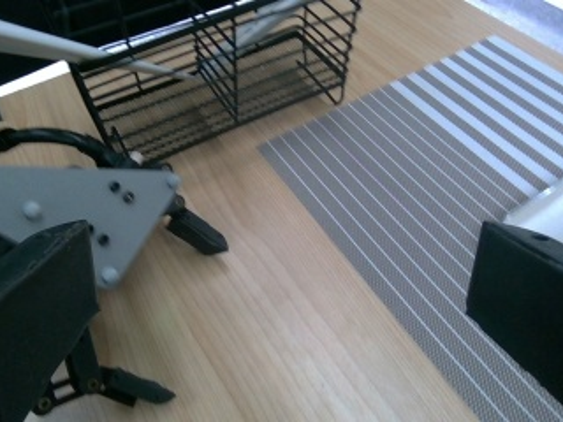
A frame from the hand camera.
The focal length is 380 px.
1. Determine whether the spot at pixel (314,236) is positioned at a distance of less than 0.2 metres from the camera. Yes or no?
no
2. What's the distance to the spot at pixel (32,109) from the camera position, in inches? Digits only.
13.6
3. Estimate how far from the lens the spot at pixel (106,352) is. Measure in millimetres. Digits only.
231
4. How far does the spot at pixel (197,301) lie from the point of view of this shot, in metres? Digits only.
0.252
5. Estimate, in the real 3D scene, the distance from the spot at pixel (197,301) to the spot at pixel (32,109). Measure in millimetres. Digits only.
259
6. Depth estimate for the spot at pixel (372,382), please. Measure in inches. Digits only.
9.1
